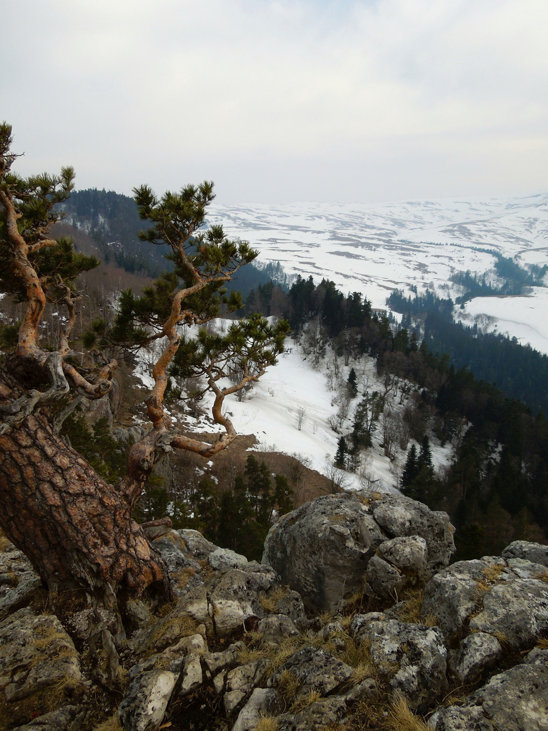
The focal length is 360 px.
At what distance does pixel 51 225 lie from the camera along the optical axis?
687cm

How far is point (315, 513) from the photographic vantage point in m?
7.68

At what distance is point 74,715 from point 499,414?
2884 inches

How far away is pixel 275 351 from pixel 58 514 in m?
4.67

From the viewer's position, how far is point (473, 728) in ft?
9.68

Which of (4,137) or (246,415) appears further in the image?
(246,415)

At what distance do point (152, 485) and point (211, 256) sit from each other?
16.5 meters

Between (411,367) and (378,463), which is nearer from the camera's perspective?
(378,463)

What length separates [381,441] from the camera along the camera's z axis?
6238 cm

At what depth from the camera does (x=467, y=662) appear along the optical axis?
12.3ft

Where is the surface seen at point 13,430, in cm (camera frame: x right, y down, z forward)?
(-340, 84, 467)

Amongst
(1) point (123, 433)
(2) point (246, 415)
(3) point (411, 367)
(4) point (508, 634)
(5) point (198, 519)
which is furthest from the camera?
(3) point (411, 367)

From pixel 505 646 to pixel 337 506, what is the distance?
13.2 ft

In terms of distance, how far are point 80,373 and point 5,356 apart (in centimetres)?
123

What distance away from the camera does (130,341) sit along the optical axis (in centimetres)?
729

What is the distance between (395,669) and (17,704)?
3.93 meters

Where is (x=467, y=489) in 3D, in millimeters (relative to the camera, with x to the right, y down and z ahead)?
(26519, 16957, 49094)

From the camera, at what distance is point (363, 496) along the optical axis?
8734mm

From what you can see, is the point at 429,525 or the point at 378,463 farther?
the point at 378,463

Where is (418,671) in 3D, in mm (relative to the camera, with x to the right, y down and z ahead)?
(1519, 3215, 3760)

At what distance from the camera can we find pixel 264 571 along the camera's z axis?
6918 millimetres

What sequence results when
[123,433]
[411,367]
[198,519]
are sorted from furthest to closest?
1. [411,367]
2. [123,433]
3. [198,519]

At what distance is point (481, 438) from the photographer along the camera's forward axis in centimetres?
6450
